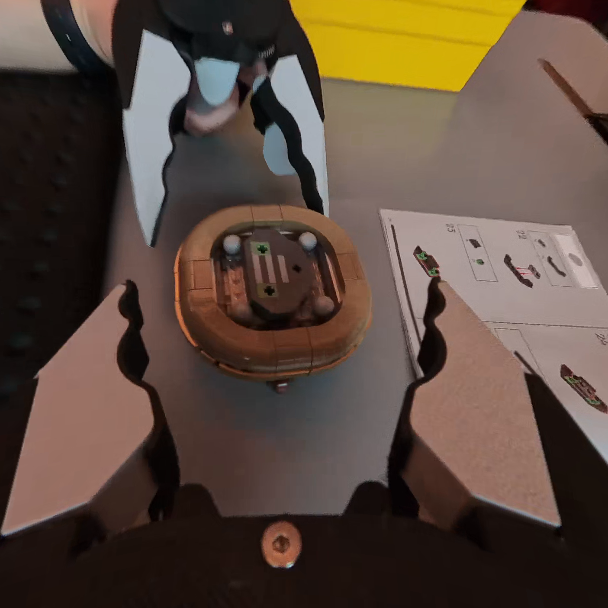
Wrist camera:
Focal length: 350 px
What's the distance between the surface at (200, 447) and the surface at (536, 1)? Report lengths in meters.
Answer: 3.669 m
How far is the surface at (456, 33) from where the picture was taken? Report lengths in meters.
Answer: 0.338 m
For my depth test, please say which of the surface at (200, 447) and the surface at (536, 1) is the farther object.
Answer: The surface at (536, 1)
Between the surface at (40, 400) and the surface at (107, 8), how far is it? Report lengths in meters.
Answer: 0.269 m
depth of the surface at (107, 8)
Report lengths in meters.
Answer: 0.221 m
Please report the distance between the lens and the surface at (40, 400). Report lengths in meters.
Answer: 0.075 m
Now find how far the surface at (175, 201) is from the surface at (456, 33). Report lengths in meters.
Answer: 0.315 m
